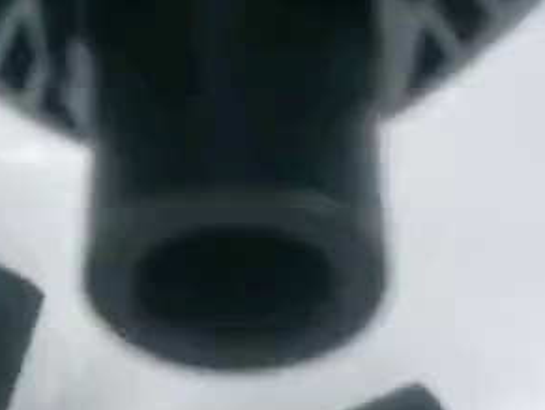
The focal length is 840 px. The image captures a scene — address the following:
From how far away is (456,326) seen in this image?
0.19 metres

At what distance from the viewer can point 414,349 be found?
0.620 feet

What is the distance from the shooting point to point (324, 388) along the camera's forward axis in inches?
7.46

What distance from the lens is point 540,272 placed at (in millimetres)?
187

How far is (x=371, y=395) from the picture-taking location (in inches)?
7.46

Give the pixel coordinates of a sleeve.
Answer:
[235,219]

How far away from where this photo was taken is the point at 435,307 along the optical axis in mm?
187

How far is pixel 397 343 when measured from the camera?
18.8 centimetres

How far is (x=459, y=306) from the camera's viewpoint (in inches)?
7.39
